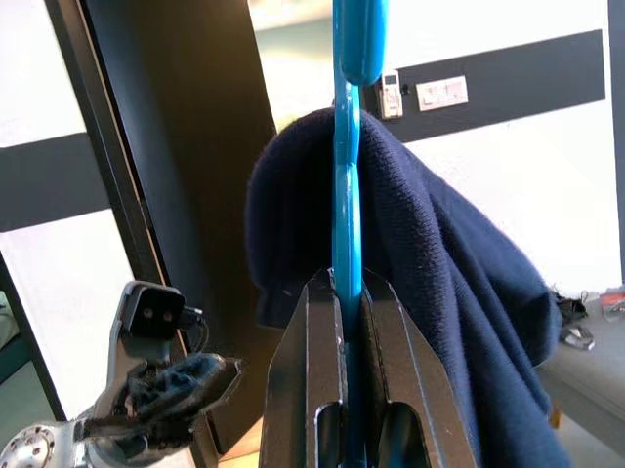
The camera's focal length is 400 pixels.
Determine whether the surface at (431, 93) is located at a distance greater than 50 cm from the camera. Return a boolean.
true

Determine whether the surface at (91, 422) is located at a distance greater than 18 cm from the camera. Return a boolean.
true

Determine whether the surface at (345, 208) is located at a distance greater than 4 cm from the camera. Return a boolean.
true

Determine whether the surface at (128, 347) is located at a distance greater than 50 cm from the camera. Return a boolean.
false

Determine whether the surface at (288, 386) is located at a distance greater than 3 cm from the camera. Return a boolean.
true

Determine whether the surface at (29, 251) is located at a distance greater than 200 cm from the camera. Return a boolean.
false

